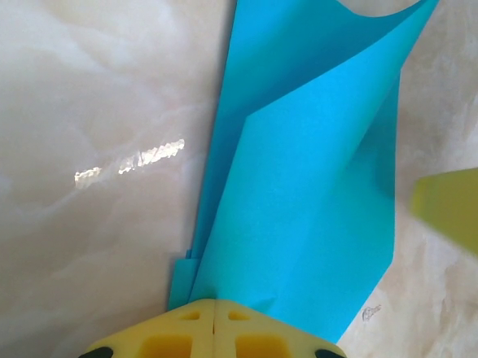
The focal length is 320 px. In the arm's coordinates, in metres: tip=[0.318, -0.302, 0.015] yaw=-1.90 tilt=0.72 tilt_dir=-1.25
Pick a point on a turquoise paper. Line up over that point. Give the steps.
Turquoise paper: pixel (294, 237)
Spot straight below the gripper: (211, 312)
Error right in the image ≈ 0.025 m
Error up in the image ≈ 0.021 m
Image right, in the arm's axes = (cos(yaw), sin(yaw)) = (cos(-1.90), sin(-1.90)) = (-0.323, -0.946)
Image up, in the arm's axes = (-sin(yaw), cos(yaw)) = (0.946, -0.323)
Move = error right × image right + error up × image up = 0.025 × (-0.323, -0.946) + 0.021 × (0.946, -0.323) = (0.012, -0.030) m
New position = tip + move = (0.318, -0.302) + (0.012, -0.030) = (0.330, -0.332) m
Length of the move = √(0.012² + (-0.030)²) = 0.032 m
Lined up before moving (within 0.02 m)? 0.032 ≥ 0.02, so no
